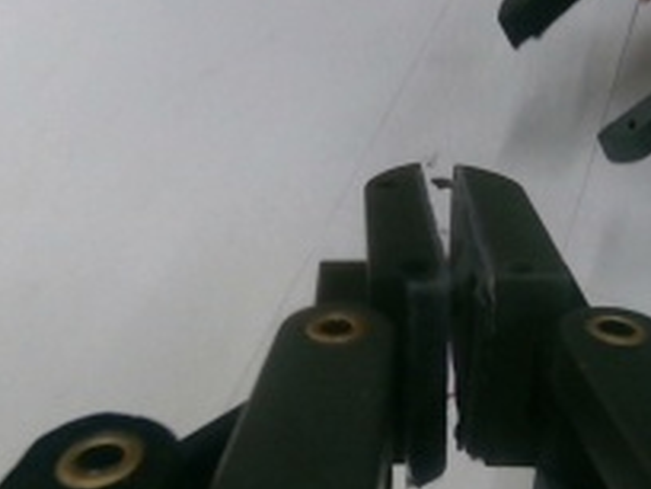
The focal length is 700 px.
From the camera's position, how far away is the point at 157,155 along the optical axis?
0.990ft

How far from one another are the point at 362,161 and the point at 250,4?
4.65 inches

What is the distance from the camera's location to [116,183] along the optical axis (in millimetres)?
292

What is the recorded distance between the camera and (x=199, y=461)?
0.233ft

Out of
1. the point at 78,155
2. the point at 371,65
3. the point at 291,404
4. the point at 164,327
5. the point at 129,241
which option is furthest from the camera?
the point at 371,65

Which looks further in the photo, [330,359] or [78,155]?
[78,155]

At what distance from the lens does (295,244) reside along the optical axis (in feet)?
0.899

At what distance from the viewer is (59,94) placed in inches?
12.72

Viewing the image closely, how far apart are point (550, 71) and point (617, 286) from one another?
0.124m

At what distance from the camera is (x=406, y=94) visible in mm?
325

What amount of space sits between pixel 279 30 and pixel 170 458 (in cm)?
31.2

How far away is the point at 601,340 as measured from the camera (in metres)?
0.074

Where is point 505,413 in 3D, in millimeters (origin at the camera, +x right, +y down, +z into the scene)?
(23, 22, 86)

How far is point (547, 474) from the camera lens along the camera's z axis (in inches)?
3.31

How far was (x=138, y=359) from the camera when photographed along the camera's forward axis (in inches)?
9.64

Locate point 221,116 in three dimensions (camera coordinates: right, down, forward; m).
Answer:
(-0.045, -0.056, 0.316)

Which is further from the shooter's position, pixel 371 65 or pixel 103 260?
pixel 371 65

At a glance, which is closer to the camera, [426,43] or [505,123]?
[505,123]

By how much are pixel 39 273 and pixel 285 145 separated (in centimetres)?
11.0

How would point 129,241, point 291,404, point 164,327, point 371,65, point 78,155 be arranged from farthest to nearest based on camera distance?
point 371,65, point 78,155, point 129,241, point 164,327, point 291,404

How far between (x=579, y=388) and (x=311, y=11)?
32.1cm

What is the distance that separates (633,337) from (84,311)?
8.61 inches

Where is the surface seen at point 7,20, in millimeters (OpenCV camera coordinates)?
(-151, -106, 353)
